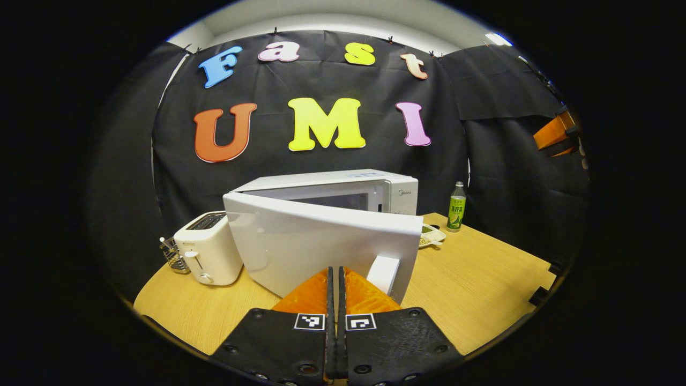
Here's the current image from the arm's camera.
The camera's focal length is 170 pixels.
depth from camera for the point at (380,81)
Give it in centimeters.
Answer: roughly 74 cm
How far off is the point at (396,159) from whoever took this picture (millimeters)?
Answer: roughly 800 mm
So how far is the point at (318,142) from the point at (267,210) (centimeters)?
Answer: roughly 60 cm
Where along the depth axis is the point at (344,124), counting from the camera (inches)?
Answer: roughly 29 in
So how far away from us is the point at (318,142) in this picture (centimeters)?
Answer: roughly 71 cm
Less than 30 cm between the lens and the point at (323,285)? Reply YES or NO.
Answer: YES
